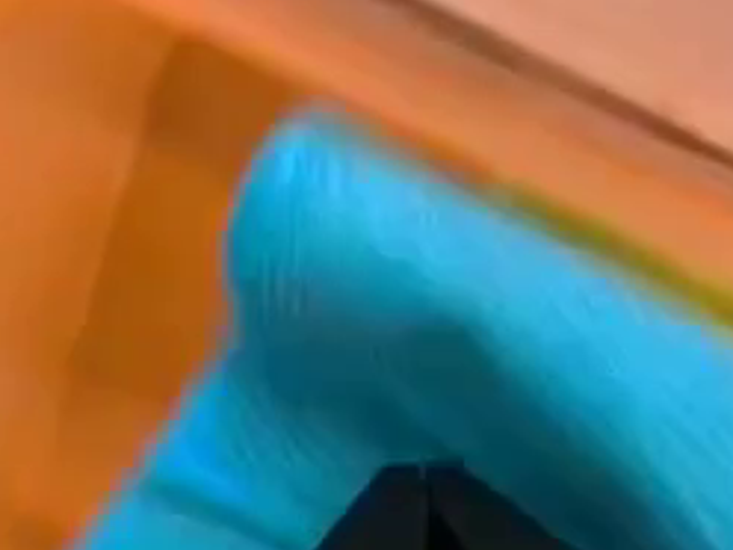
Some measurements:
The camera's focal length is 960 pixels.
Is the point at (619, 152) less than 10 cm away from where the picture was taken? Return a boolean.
false
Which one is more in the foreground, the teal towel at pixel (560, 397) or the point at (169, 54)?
That's the teal towel at pixel (560, 397).
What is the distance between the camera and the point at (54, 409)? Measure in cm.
Somewhere near 19.7 cm.
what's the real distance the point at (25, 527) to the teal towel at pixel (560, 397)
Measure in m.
Around 0.148 m, point to point.
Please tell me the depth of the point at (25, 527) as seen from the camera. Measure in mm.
I'd estimate 210 mm.
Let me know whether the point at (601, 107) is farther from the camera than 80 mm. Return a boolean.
true
